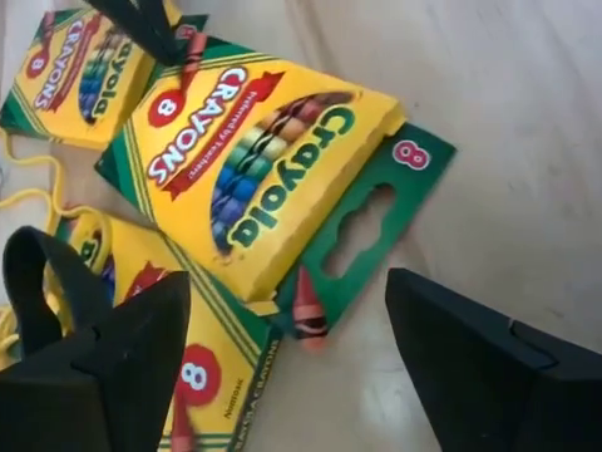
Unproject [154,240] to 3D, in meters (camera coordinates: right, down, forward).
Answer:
(-0.051, 0.005, 0.138)

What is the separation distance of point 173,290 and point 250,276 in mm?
31

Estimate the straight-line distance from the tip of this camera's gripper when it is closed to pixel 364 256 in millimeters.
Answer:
22

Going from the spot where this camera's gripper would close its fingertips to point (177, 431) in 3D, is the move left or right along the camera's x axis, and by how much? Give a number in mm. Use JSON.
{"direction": "left", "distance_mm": 35}

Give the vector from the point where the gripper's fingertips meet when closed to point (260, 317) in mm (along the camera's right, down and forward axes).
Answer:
(-11, 7, 7)

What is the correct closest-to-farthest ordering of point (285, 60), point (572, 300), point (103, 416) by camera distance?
point (103, 416) → point (572, 300) → point (285, 60)

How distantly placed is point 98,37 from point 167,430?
17.5cm

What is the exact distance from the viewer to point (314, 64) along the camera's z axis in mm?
145

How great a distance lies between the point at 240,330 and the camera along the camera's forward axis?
0.383 feet

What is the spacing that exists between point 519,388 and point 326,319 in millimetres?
56

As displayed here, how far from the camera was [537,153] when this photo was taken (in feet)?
0.36

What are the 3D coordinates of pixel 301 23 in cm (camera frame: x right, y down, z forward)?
(0.0, -7.6, 15.3)

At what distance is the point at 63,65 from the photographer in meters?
0.19

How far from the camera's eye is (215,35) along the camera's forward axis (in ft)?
0.56

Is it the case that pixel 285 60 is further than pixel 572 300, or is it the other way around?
pixel 285 60

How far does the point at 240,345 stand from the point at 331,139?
0.214 ft

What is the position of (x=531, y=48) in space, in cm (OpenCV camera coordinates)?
(6.3, -4.9, 11.9)

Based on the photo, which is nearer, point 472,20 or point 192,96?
point 472,20

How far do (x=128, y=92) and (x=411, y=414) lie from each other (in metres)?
0.16

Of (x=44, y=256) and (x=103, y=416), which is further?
(x=44, y=256)

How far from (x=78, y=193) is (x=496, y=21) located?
0.17 m

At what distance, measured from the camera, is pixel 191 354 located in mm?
119

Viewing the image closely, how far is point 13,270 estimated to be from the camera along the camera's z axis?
0.415 ft

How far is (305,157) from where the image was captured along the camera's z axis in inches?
4.84

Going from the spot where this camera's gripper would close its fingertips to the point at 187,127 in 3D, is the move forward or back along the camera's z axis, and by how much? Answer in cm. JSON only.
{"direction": "forward", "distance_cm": 3.5}

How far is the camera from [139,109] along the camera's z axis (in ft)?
0.52

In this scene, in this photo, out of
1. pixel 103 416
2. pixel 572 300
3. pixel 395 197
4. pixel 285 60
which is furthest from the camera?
pixel 285 60
